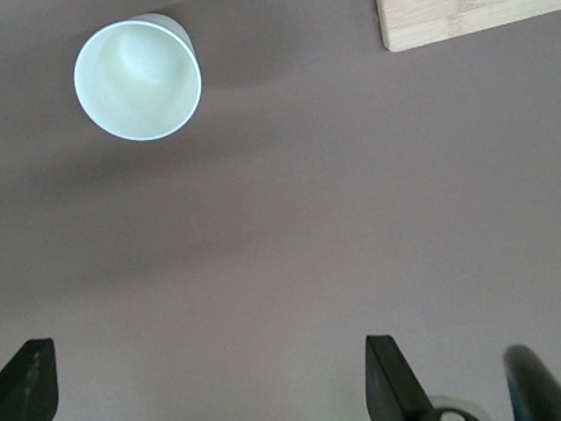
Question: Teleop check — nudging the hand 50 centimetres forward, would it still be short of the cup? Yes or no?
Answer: No.

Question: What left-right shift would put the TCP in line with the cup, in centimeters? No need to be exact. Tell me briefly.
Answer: Around 7 centimetres left.

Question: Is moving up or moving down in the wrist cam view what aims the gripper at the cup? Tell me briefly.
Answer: Up, in its own frame.

